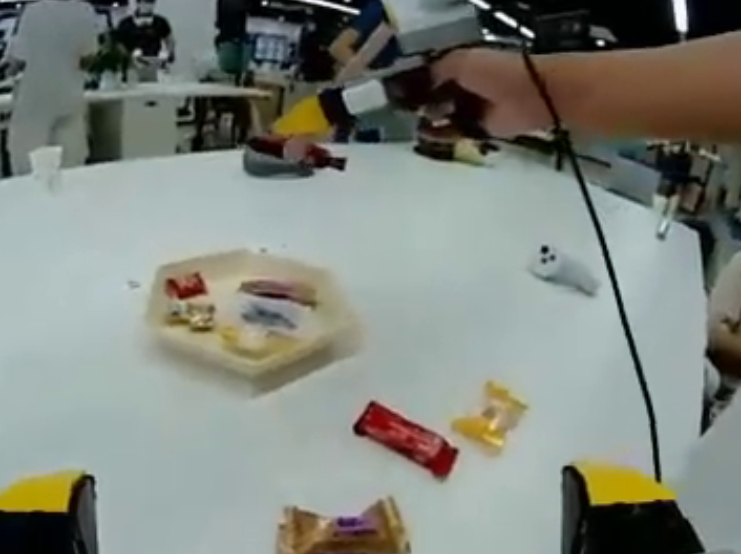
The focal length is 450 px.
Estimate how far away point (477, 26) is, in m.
0.285
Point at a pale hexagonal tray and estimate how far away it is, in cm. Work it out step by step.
Position in the image: (330, 330)
Opposite edges: (149, 293), (357, 337)
Apparent size = √((357 - 149)² + (337 - 293)²) = 213 px
True size ≈ 22.1 cm
Distance = focal length × true size / apparent size = 450 × 22.1 / 213 = 46.7 cm
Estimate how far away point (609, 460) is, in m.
0.314
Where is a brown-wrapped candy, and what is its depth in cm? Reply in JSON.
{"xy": [311, 538], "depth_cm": 22.7}
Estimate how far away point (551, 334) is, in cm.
50.6
